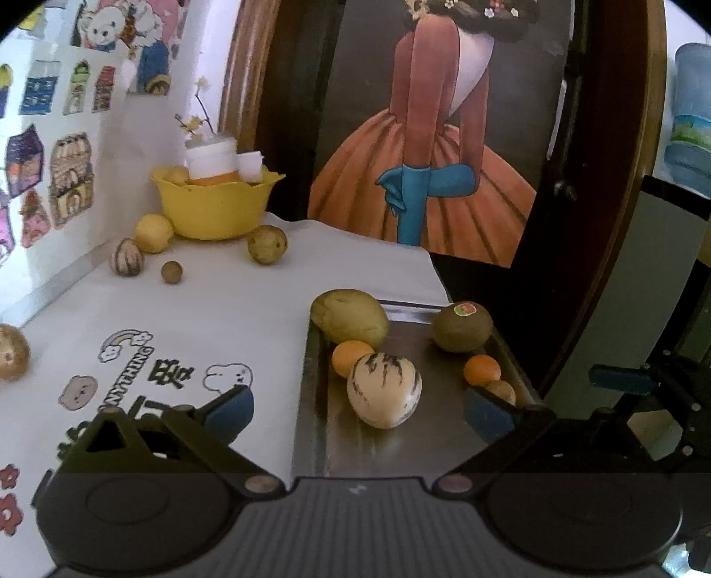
the striped cream fruit at pixel <383, 384> aperture needed:
5.1 cm.
